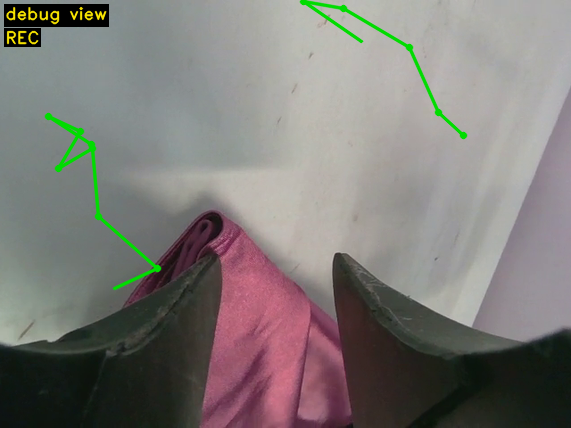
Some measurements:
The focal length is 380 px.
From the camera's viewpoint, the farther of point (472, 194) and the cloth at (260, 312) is point (472, 194).
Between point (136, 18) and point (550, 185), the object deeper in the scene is point (550, 185).
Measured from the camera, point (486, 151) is 39.2 cm away.
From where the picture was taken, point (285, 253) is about 19.5 cm away.
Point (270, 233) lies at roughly 17.9 cm from the camera.
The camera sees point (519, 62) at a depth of 36.7 cm.
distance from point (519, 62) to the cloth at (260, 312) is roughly 35.3 cm
